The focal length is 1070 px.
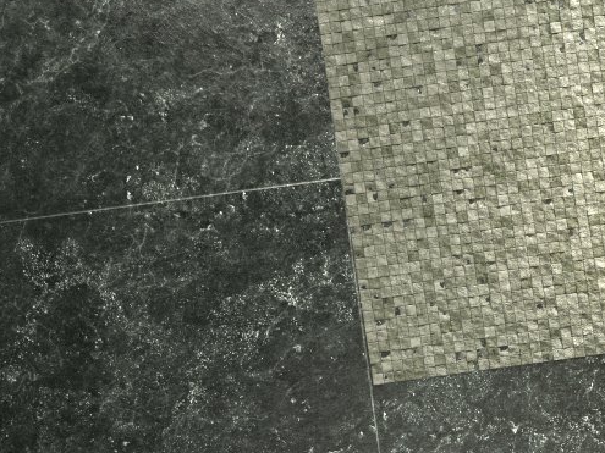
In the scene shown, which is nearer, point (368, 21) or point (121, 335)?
point (368, 21)

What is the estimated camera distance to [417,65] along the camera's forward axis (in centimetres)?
199

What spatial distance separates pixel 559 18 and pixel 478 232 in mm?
429

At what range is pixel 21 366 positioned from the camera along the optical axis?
2181 mm

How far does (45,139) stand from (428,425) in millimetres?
914

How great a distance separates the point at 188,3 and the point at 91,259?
53cm

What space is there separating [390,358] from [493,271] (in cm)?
26

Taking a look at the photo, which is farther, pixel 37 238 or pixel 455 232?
pixel 37 238

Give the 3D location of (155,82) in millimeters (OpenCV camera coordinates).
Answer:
(-274, -275, 2075)

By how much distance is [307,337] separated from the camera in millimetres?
2079

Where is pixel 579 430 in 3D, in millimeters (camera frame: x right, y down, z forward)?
(528, 390, 2008)

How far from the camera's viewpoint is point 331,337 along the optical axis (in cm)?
207

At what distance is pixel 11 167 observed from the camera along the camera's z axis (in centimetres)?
214

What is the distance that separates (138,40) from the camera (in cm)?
207

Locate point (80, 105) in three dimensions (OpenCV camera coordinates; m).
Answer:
(-0.42, -0.23, 2.11)

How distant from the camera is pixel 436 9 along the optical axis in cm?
197

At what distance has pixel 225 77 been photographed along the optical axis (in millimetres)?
2052

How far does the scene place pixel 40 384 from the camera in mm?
2179

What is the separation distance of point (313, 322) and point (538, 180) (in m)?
0.51

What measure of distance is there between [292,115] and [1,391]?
785 millimetres
